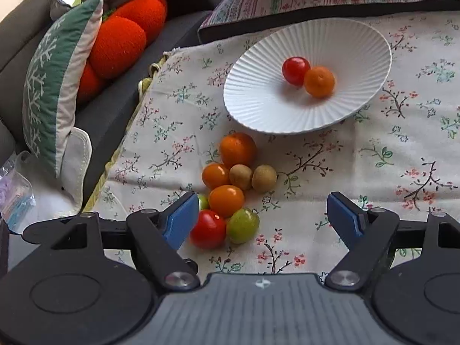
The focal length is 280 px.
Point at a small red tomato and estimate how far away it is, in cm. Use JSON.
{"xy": [295, 70], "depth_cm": 35.0}
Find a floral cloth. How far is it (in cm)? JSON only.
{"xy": [452, 121], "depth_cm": 24.3}
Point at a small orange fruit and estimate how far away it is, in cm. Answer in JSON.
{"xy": [319, 81], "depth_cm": 32.4}
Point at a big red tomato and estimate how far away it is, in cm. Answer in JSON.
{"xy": [208, 229], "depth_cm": 25.1}
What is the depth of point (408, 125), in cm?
26.6
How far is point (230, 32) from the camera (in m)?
0.54
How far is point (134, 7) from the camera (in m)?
0.57
